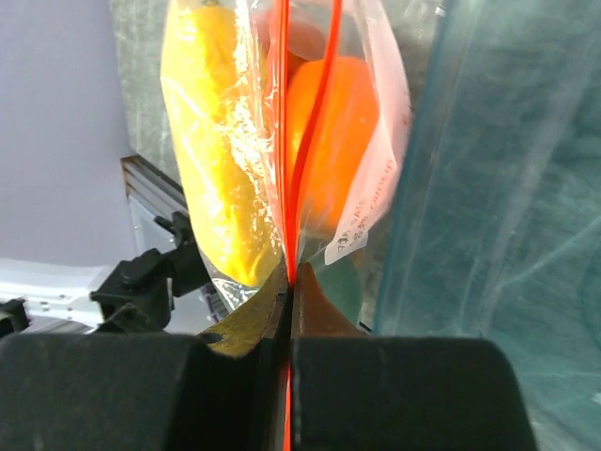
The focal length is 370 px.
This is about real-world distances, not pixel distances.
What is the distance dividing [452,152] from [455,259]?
0.242 ft

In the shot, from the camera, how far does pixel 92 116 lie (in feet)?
1.960

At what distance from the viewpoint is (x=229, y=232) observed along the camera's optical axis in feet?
0.511

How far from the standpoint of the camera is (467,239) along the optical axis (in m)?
0.243

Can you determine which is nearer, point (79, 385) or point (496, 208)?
point (79, 385)

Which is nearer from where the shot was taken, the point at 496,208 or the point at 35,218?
the point at 496,208

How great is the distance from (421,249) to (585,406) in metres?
0.134

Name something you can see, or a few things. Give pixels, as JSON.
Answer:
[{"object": "orange-red zipper", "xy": [282, 141]}]

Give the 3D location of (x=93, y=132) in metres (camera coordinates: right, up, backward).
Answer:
(-0.357, 0.152, -0.608)

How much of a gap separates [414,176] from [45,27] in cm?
55.8

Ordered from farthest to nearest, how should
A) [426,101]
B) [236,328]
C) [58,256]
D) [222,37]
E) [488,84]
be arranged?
[58,256] → [426,101] → [488,84] → [222,37] → [236,328]

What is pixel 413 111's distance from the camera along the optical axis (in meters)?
0.242

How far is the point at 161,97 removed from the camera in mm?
489

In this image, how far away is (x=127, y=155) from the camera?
66.4 cm

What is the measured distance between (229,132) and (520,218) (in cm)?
17.3

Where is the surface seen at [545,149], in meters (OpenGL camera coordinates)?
(0.127, 0.039, -0.195)

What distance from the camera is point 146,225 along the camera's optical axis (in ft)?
2.234

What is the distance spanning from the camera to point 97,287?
1.381ft
